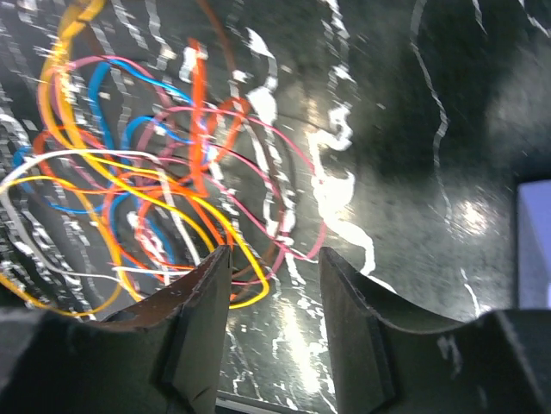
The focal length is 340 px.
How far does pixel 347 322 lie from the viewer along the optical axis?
0.091m

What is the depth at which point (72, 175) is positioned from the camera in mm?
284

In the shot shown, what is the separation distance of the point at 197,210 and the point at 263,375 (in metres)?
0.161

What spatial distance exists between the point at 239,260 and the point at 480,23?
7.42 inches

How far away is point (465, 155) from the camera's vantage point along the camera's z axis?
151 mm

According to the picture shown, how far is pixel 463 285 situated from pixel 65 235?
349mm

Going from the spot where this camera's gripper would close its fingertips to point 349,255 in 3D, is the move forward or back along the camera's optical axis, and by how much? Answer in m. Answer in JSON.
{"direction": "forward", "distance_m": 0.051}

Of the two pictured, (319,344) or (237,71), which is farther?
(319,344)

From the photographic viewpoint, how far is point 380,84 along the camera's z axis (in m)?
0.153

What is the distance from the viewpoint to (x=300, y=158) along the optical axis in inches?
7.34

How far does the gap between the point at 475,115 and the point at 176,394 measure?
5.90 inches

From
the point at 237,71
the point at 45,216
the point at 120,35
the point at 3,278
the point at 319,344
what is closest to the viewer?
the point at 237,71

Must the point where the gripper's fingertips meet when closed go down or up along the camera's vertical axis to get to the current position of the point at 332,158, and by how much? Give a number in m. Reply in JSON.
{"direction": "up", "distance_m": 0.047}

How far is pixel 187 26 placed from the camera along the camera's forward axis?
18.1cm

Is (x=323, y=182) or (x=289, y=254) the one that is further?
(x=289, y=254)

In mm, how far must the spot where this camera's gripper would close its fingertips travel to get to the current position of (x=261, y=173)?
67

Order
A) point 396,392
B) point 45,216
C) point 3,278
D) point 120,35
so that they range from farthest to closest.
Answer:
point 3,278 → point 45,216 → point 120,35 → point 396,392

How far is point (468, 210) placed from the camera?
0.525 feet

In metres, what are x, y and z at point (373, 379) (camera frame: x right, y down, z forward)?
(0.019, 0.034, 0.068)

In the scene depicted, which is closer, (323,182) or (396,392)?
(396,392)

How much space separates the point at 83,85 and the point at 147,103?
0.188ft

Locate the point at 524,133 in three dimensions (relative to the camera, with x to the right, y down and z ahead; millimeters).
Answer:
(101, -32, 137)

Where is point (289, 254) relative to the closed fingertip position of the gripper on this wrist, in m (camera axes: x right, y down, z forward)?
(0.009, 0.009, 0.070)

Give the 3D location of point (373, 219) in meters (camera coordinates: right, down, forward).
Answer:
(0.051, 0.005, 0.184)

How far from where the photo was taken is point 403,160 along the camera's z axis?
0.163 m

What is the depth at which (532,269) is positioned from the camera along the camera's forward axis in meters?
0.146

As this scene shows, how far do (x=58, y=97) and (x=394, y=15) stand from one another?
9.42 inches
